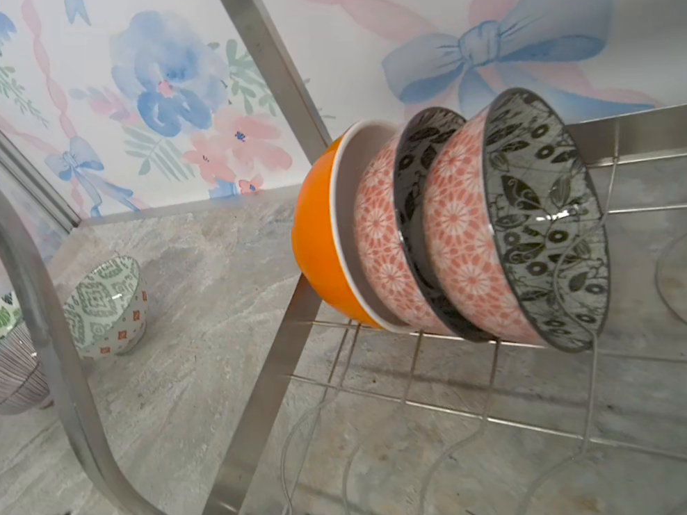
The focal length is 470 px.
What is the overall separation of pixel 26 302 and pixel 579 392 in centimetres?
28.0

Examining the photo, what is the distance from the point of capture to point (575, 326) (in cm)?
27.8

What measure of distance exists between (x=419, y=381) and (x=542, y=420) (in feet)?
0.213

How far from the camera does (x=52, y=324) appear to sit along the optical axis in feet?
0.531

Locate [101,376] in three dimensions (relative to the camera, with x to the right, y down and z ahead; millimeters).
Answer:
(-251, 119, 443)

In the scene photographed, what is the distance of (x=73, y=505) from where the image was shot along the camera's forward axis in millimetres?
347

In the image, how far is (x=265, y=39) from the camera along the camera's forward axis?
0.299 metres

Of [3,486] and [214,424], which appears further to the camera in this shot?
[3,486]

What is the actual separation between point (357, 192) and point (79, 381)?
16.6 cm

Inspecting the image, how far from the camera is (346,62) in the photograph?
43.8cm

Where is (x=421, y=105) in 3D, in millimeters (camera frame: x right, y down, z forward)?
(58, -123, 455)

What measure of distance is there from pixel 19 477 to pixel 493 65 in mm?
543

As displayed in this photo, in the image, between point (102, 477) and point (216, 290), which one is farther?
point (216, 290)

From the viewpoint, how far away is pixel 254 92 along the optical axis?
483mm

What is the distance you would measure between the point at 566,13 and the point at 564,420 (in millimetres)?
249

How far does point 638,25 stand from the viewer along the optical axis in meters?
0.380

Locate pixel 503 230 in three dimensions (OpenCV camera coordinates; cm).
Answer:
(8.4, -1.4, 31.6)

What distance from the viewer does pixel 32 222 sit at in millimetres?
711

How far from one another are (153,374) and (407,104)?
0.326 m

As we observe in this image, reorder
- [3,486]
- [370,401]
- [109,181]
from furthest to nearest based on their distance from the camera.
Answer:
[109,181] > [3,486] > [370,401]

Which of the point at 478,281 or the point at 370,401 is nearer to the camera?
the point at 478,281

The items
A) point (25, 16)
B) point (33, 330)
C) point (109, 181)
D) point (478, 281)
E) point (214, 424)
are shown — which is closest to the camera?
point (33, 330)

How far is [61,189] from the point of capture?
28.68 inches
